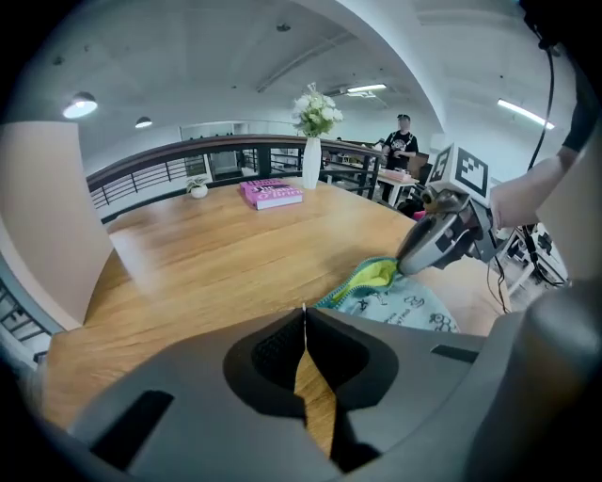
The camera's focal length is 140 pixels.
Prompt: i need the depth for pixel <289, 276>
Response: 20.6 centimetres

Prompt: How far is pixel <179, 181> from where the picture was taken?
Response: 384.0 centimetres

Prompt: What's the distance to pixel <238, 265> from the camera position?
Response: 21.4 centimetres

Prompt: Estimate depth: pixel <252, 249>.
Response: 25.0 centimetres

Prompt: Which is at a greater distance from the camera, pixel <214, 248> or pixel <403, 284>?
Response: pixel <214, 248>

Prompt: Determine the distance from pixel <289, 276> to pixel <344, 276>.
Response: 8.5 centimetres

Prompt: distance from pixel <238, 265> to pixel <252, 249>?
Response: 4.5 centimetres

